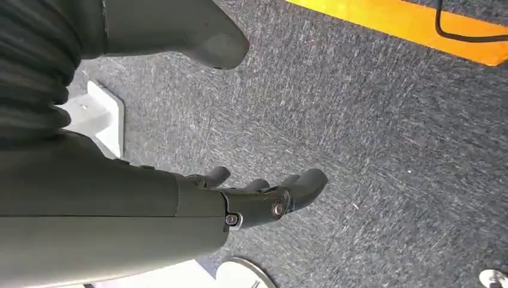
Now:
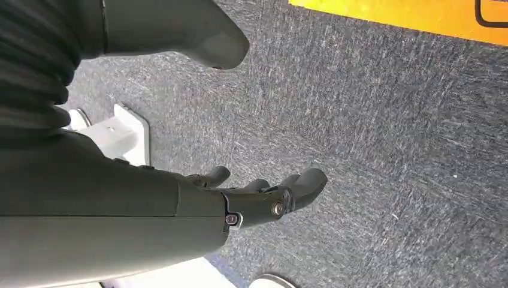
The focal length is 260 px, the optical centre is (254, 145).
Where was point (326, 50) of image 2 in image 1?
[303, 45]
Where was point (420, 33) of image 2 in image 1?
[388, 37]
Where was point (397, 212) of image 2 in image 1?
[357, 202]
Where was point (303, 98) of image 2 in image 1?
[279, 89]
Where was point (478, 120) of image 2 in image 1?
[431, 121]
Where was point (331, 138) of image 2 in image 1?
[303, 130]
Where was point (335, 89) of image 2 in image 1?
[309, 83]
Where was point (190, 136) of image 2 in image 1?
[166, 119]
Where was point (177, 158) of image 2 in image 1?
[152, 140]
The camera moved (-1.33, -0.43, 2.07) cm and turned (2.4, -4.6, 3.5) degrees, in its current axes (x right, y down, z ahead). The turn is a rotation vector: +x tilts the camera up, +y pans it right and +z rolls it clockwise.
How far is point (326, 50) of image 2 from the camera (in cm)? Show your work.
In image 1: (303, 45)
Lens distortion: small
With the camera's turn undone = (303, 45) rotated by (-2.4, 4.6, -3.5) degrees = (318, 52)
Disparity in x = 318 - 326 = -8 px, too small to triangulate
Depth by eye: about 59.7 cm
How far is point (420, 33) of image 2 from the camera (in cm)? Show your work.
In image 1: (388, 37)
Lens distortion: small
With the camera's turn undone = (388, 37) rotated by (-2.4, 4.6, -3.5) degrees = (406, 36)
Disparity in x = 406 - 420 = -14 px
Pixels from centre = 406 - 254 = 152 px
Depth = (focal length * move right - pixels from centre * move ahead) / disparity = (260 * (-1.33) - 152 * 2.07) / (-14) = (-345.8 - 314.64) / (-14) = -660.44 / (-14) = 47.2 cm
